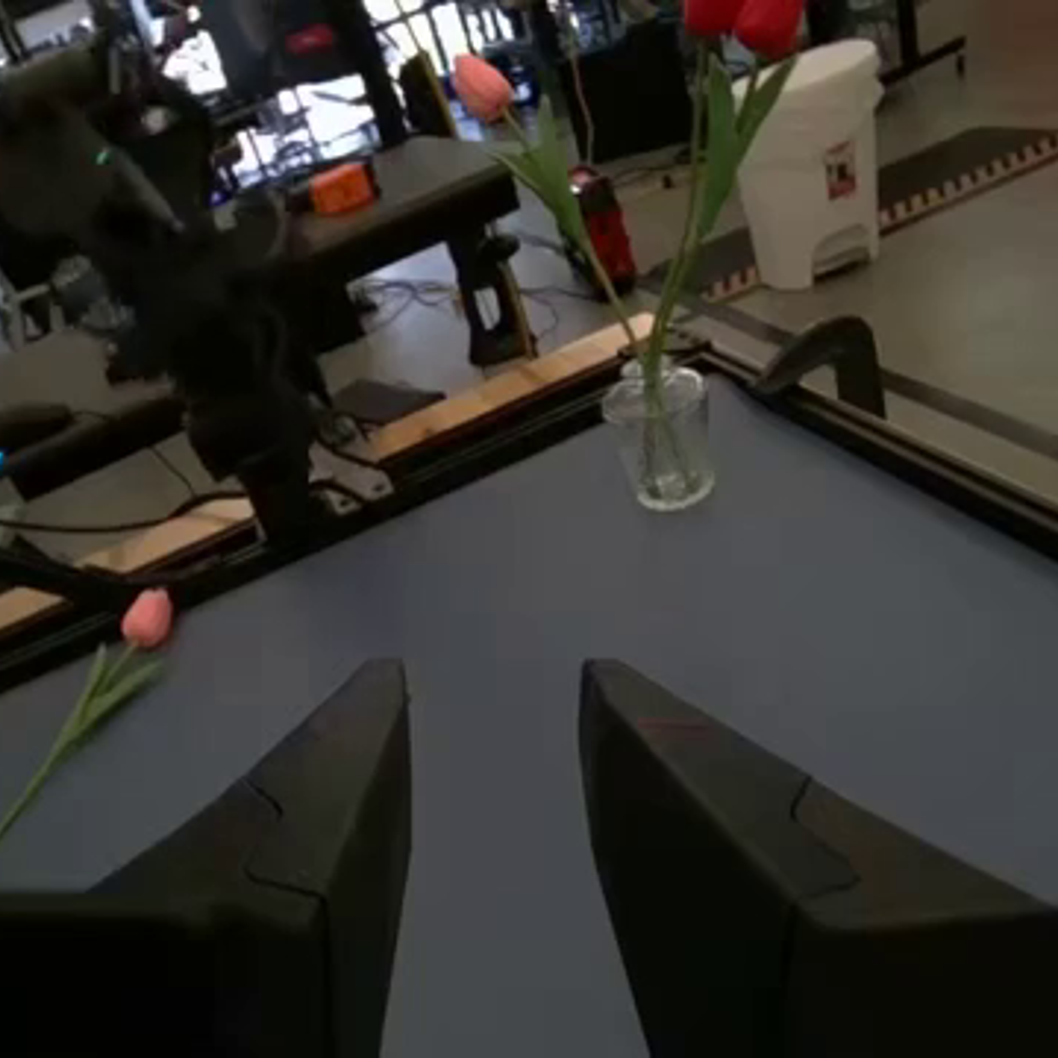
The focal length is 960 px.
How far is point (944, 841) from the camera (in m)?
0.39
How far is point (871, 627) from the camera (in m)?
0.50
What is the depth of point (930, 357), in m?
2.39
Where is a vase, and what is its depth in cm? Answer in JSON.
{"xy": [659, 421], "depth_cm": 62.6}
